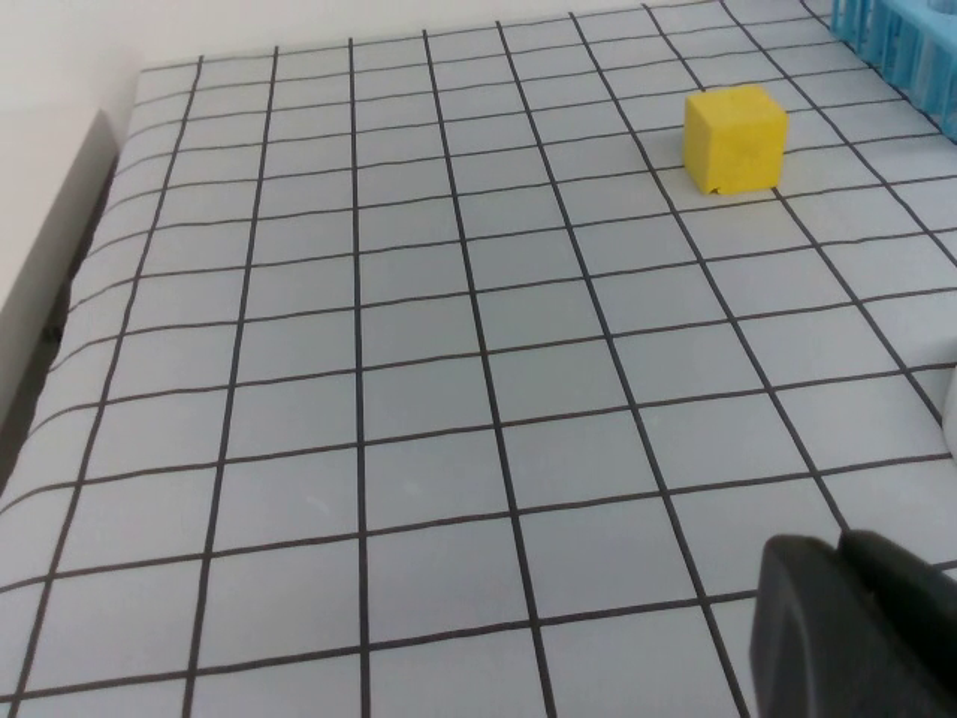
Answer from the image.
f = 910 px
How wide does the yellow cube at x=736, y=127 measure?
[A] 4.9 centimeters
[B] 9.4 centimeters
A
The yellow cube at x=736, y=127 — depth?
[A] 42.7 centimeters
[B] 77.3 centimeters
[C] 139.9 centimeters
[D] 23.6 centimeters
A
